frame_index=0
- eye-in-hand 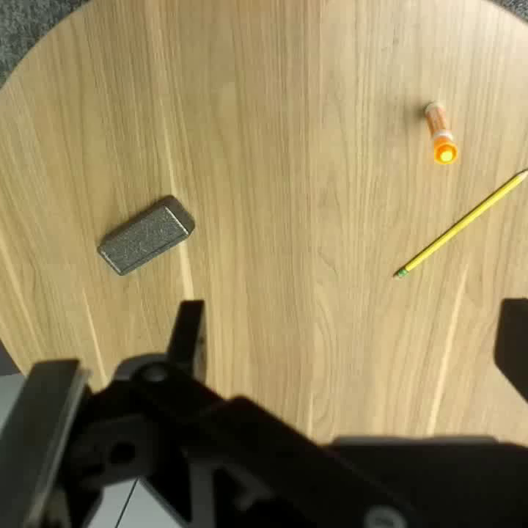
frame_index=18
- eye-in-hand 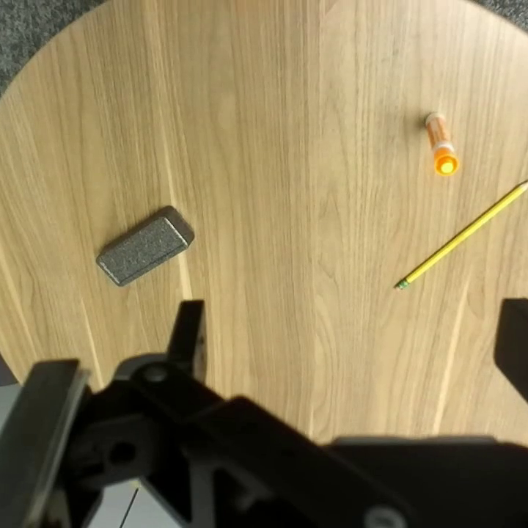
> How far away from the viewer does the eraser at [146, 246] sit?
about 25.8 in
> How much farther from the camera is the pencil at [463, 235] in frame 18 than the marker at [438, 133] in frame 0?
3.6 in
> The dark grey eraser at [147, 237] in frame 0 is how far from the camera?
about 26.1 in
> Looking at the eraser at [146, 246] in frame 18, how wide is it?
about 2.3 in
